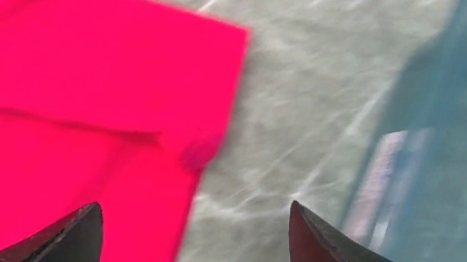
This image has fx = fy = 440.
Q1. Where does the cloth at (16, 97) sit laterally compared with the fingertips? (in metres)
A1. Left by 0.094 metres

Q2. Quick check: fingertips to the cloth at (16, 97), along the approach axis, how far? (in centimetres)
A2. ~8.5 centimetres

